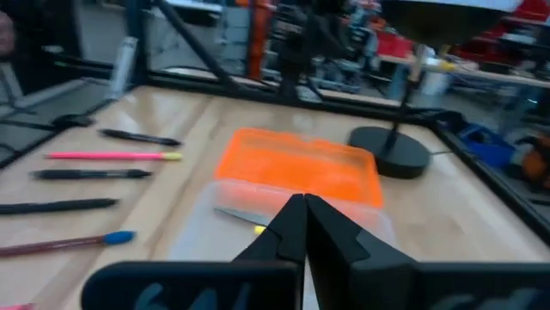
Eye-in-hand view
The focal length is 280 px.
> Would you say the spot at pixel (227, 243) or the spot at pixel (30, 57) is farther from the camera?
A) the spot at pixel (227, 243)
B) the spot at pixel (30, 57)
B
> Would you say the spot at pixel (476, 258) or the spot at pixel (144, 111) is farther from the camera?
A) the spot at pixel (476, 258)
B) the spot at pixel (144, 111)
B
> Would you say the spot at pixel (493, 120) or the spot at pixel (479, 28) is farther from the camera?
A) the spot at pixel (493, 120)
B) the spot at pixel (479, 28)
A
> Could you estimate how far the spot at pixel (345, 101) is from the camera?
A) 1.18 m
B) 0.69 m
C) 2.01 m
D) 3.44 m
B
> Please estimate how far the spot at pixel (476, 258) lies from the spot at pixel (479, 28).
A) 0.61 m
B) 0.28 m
B
